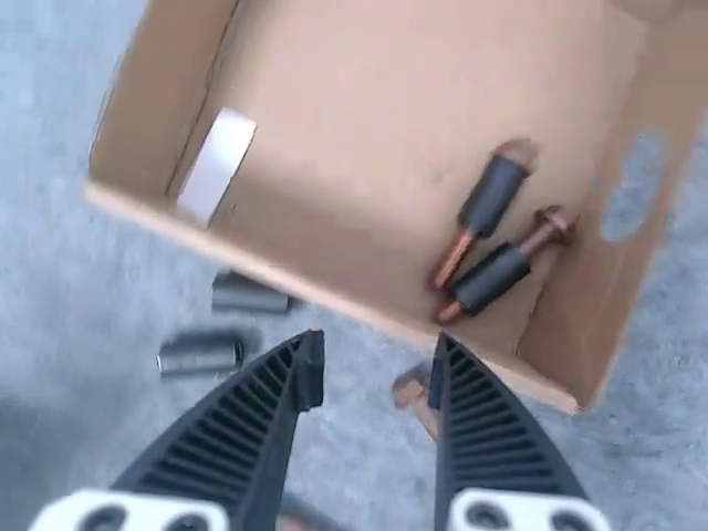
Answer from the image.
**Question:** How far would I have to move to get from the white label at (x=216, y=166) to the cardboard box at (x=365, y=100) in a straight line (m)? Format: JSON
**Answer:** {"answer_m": 0.075}

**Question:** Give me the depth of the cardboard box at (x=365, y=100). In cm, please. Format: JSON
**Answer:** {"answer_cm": 23.2}

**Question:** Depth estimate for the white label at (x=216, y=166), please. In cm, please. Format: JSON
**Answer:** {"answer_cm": 22.9}

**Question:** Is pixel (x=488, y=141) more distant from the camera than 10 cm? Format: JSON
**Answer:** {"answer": true}

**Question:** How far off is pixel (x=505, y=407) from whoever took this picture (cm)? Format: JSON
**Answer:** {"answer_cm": 10.1}

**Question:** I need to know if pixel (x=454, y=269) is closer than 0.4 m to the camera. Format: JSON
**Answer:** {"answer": true}

